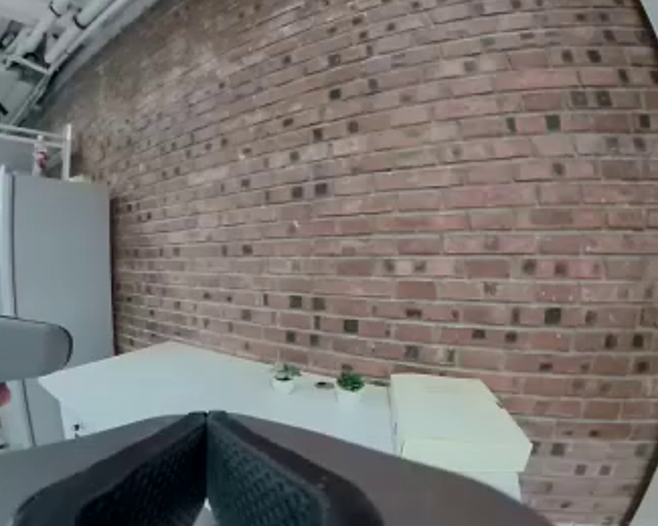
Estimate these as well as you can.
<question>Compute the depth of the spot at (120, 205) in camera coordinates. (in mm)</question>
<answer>1353 mm from the camera.</answer>
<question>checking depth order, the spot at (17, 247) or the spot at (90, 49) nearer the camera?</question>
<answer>The spot at (17, 247), it seems.</answer>
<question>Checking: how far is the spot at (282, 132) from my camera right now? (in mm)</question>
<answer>Its depth is about 1016 mm.</answer>
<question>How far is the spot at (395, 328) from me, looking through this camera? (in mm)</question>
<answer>Approximately 921 mm.</answer>
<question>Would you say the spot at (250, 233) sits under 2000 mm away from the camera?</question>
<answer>Yes.</answer>
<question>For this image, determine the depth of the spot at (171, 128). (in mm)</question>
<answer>The camera is 1195 mm from the spot at (171, 128).</answer>
